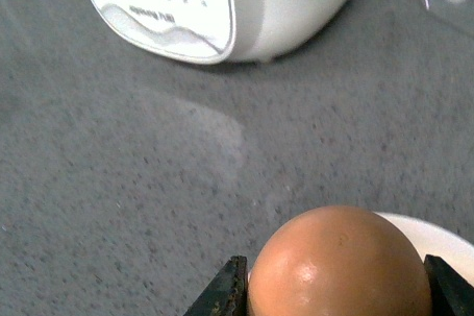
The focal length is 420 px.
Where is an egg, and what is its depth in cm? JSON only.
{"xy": [339, 290], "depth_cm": 8.2}
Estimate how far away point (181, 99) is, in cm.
33.1
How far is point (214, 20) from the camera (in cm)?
28.4
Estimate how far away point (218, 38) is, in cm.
29.4
